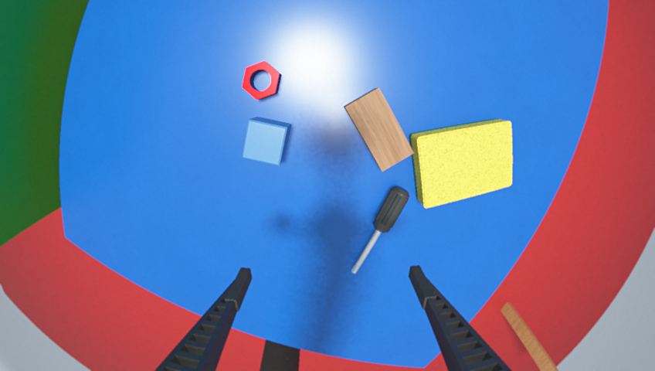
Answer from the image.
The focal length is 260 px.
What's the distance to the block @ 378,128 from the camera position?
235 millimeters.
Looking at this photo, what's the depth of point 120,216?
282 millimeters.
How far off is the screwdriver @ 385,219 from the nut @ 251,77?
192 millimeters.
